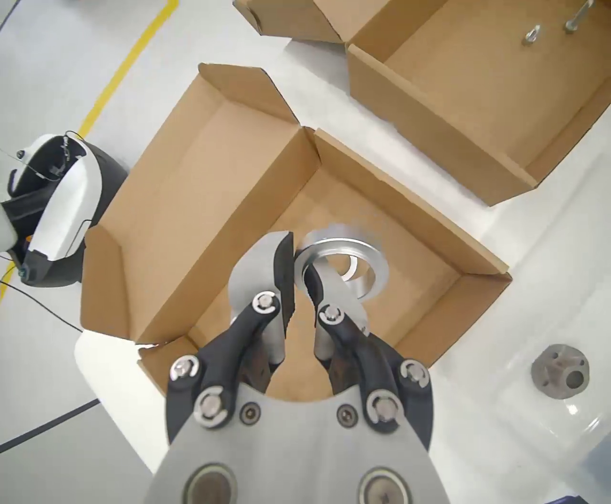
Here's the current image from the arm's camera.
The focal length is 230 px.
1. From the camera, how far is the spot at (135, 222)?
about 14.7 inches
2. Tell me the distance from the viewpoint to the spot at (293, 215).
about 11.2 inches
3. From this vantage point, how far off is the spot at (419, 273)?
about 9.7 inches
